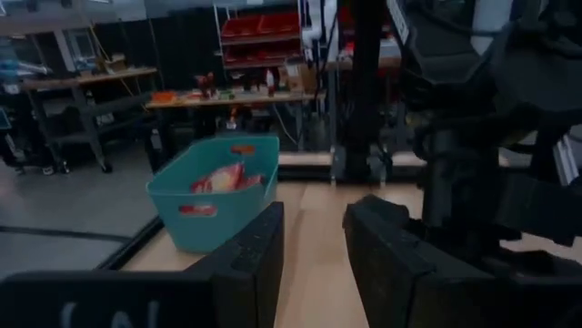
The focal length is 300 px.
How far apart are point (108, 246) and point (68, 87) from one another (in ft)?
6.880

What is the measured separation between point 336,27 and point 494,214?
2.462 metres

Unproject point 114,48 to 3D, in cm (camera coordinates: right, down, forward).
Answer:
(-255.2, -168.1, 415.8)

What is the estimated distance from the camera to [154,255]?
1.553 feet

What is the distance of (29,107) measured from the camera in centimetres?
311.7

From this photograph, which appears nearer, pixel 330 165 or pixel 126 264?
pixel 126 264

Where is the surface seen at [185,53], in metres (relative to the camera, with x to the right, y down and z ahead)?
(-1.467, -1.552, 4.011)

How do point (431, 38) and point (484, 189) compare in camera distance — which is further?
point (431, 38)

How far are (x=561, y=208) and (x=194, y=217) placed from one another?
0.408m

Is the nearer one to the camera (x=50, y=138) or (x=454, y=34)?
(x=454, y=34)

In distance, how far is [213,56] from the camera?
3.965m

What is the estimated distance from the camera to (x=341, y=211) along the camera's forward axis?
1.858 feet

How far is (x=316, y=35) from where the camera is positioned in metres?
2.464

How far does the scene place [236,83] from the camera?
317.4 cm

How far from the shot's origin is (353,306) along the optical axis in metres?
0.357

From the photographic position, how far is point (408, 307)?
2.41 inches

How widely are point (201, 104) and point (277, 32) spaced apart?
46.45 inches

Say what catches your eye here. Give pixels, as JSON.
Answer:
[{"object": "tub", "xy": [214, 189]}]
